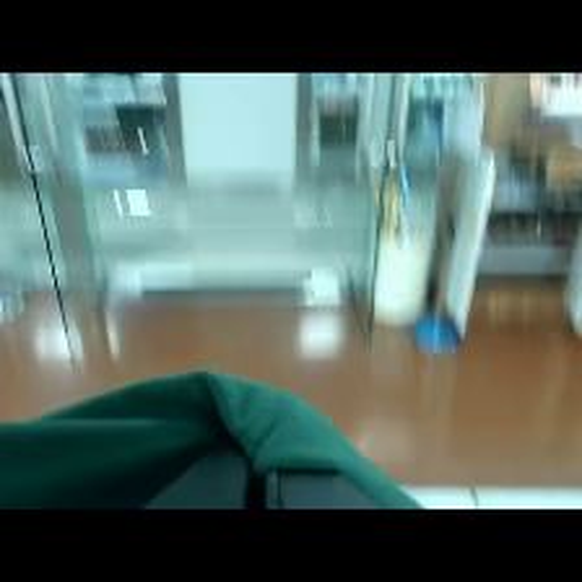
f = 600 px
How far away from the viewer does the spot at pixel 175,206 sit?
1223 millimeters
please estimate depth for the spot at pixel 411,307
1167 millimeters
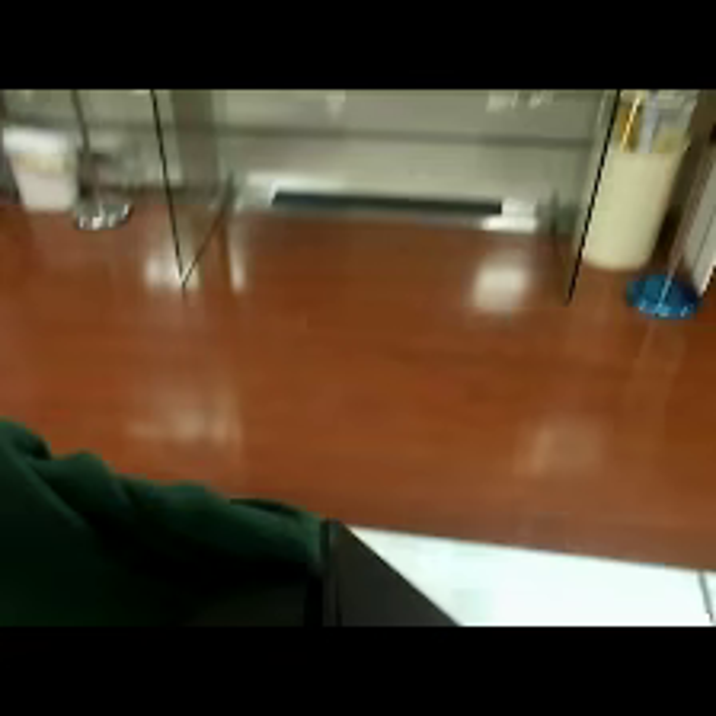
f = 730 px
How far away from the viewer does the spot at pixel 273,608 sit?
138 millimeters
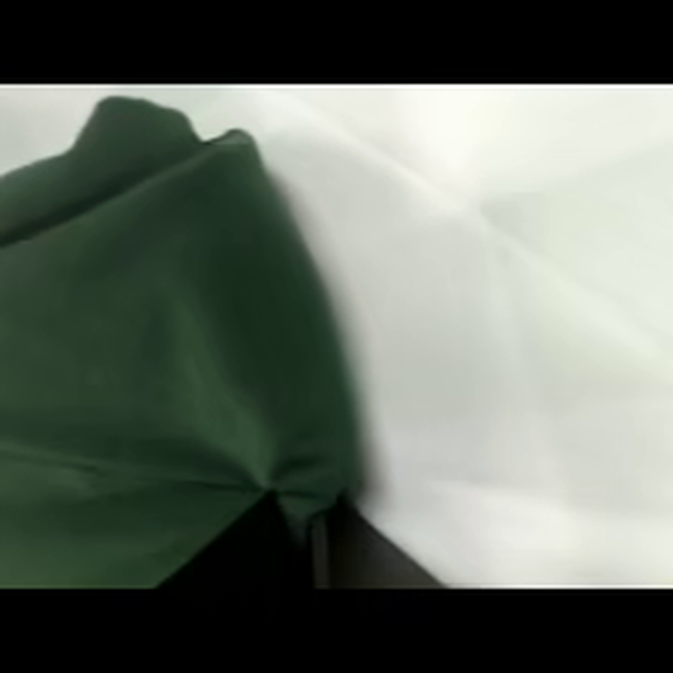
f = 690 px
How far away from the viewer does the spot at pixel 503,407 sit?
127 millimeters
